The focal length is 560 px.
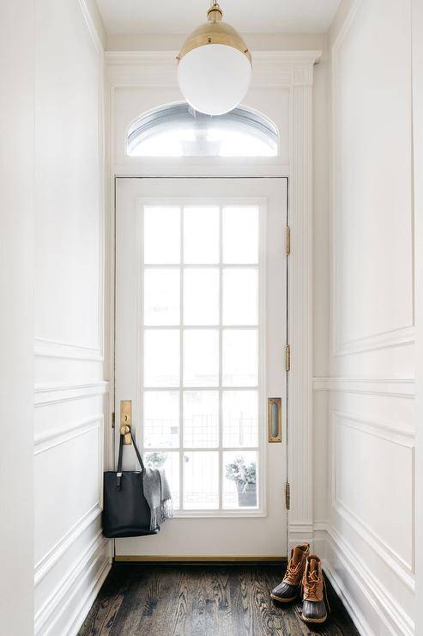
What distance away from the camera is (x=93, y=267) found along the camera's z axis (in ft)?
8.50

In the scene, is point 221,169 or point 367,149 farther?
point 221,169

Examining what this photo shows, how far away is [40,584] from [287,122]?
94.6 inches

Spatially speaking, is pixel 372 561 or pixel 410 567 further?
pixel 372 561

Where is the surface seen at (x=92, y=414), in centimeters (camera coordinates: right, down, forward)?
(-55, 44, 256)

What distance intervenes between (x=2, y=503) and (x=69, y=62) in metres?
1.75

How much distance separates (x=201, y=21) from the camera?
112 inches

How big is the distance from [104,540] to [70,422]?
896mm

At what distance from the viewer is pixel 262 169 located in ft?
9.62

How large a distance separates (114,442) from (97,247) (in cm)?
99

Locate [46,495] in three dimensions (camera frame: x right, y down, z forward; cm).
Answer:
(-55, 60, 188)

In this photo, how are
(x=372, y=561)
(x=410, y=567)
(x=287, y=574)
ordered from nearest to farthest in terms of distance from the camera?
1. (x=410, y=567)
2. (x=372, y=561)
3. (x=287, y=574)

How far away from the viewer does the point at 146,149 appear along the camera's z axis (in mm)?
3039

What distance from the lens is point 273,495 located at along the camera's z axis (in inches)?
113

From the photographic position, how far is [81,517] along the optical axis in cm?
236

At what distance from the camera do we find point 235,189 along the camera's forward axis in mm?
2934

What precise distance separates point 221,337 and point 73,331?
90 centimetres

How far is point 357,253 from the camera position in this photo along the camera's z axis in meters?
2.42

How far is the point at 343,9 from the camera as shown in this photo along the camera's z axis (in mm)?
2646

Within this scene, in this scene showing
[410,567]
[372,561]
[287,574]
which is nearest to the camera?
[410,567]

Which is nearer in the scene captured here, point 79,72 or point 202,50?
point 202,50

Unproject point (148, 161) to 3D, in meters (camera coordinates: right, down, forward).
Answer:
(-0.33, -0.82, 2.95)

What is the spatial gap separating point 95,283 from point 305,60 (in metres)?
1.59
